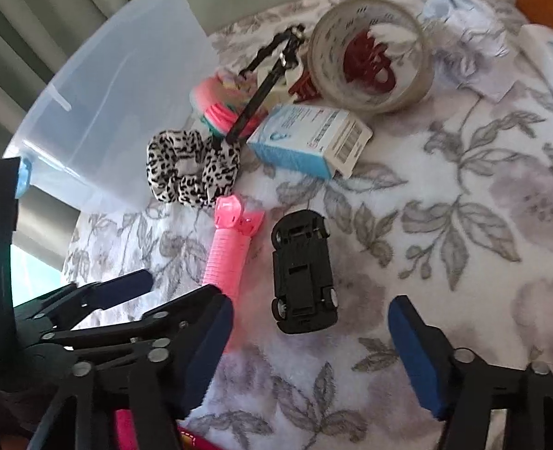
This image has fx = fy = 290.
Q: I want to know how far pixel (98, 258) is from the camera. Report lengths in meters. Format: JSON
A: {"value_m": 0.297}
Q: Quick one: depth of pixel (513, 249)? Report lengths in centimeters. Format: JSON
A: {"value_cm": 12.6}
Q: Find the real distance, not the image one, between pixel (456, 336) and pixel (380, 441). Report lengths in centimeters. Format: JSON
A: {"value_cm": 7.5}
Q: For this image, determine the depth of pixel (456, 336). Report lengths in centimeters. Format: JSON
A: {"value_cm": 12.6}
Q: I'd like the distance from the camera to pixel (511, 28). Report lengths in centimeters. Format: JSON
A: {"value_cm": 18.1}
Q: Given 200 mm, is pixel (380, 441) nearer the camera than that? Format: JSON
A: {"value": true}
